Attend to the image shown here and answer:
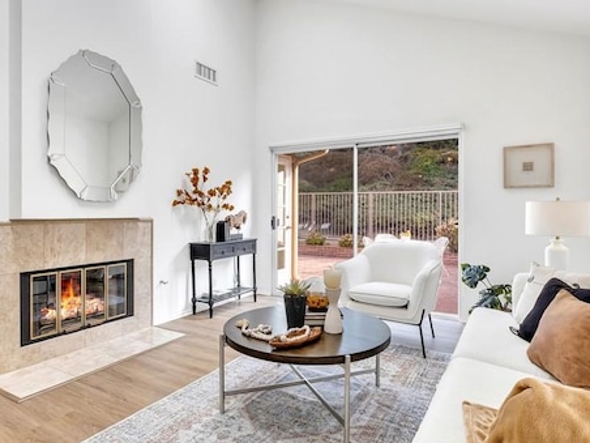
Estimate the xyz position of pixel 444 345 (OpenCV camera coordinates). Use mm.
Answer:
(1237, 1027, 3388)

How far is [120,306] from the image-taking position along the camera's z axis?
11.8 ft

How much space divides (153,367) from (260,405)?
3.25 feet

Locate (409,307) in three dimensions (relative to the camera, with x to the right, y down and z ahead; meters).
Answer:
(0.88, 0.67, 3.15)

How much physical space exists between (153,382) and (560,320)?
2337 millimetres

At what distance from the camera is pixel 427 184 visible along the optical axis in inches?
170

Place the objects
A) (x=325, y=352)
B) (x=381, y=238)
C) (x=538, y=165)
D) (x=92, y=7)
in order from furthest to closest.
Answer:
1. (x=381, y=238)
2. (x=538, y=165)
3. (x=92, y=7)
4. (x=325, y=352)

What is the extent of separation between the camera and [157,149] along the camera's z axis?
3.94 metres

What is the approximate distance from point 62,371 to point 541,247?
4.04 metres

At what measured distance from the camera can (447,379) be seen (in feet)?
5.68

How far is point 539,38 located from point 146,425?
4268mm

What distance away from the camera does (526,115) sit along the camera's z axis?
3.70m

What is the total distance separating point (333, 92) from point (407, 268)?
2266 mm

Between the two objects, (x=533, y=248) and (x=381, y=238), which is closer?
(x=533, y=248)

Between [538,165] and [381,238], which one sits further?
[381,238]

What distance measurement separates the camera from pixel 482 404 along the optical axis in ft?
4.82

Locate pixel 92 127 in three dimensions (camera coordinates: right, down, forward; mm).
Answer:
(-1626, -753, 3145)

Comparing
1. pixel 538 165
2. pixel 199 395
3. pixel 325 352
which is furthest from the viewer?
pixel 538 165

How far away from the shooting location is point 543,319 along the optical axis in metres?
1.97

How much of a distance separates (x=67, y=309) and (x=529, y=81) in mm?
4427

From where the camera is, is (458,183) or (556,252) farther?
(458,183)

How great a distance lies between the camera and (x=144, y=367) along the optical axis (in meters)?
2.87

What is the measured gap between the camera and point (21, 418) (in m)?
2.13
